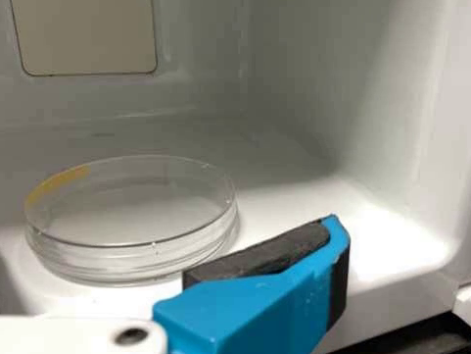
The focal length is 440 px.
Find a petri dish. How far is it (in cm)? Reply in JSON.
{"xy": [118, 221], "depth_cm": 22.8}
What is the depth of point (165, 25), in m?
0.389
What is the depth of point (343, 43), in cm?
27.3
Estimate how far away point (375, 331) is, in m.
0.207
